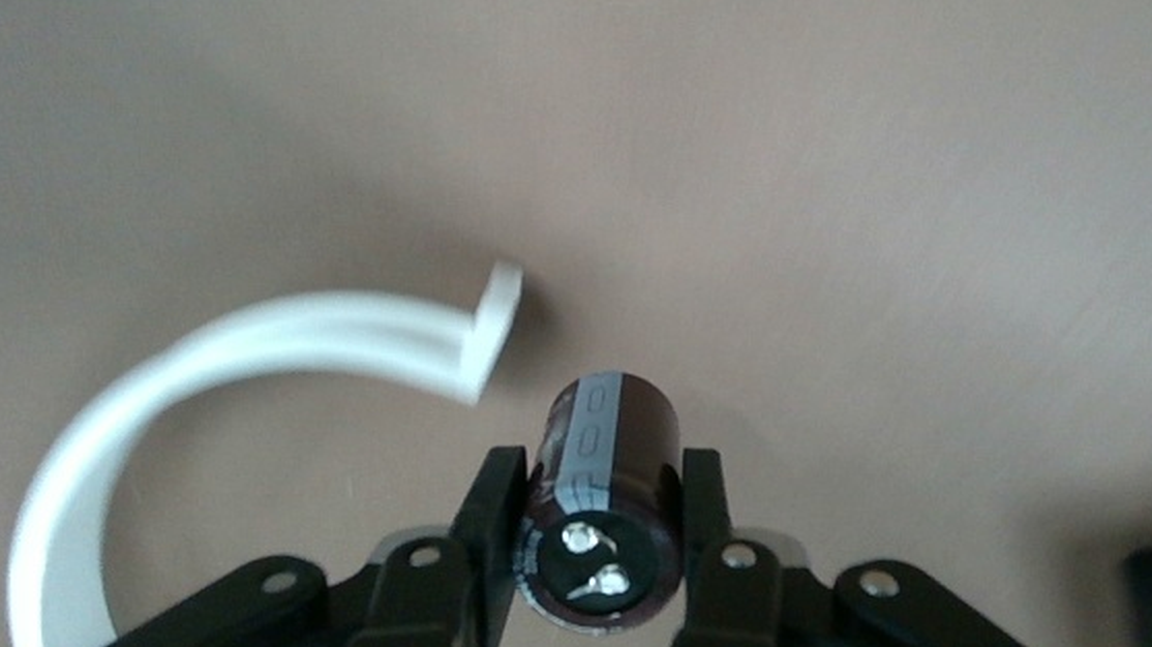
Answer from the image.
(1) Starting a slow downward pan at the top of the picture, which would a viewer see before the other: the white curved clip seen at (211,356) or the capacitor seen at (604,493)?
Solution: The white curved clip.
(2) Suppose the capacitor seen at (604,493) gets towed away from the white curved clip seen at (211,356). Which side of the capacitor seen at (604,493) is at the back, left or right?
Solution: Left.
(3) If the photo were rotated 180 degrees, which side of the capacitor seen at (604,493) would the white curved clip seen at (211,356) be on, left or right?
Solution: Right.
